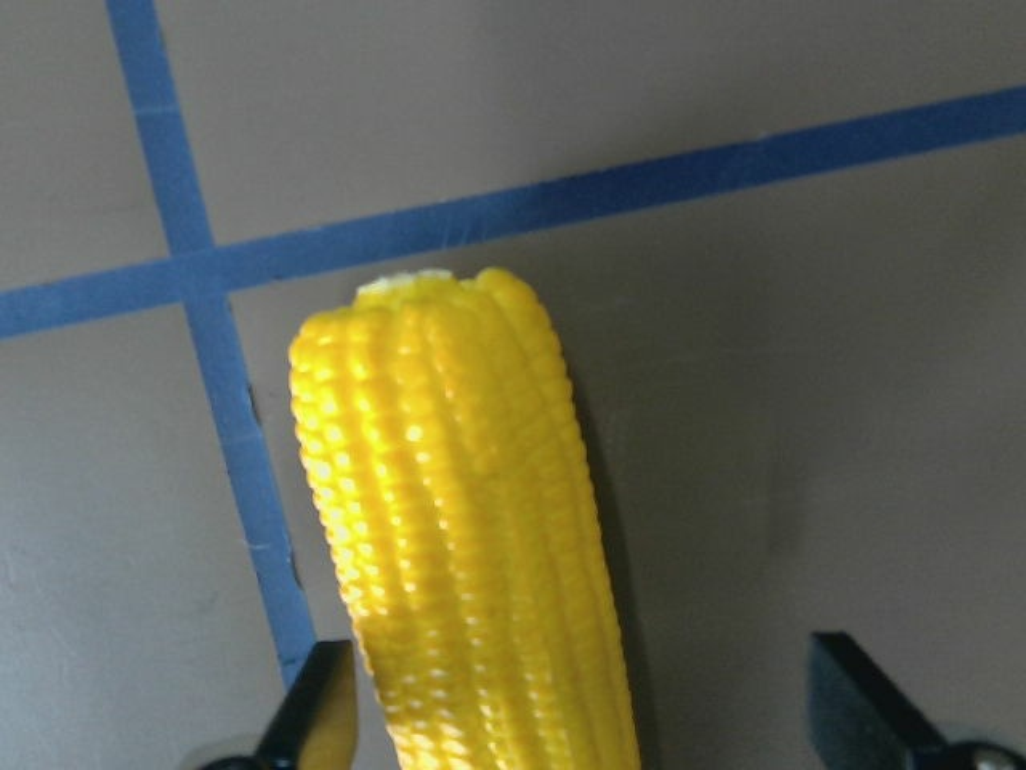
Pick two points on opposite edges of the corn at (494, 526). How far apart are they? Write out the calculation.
Real size: about 5.0 cm
Edge pixels: (333, 557), (596, 507)
Apparent size = sqrt((596 - 333)^2 + (557 - 507)^2) = 268 px
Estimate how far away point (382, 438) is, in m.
0.122
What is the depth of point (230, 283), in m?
0.160
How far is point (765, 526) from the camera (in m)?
0.170
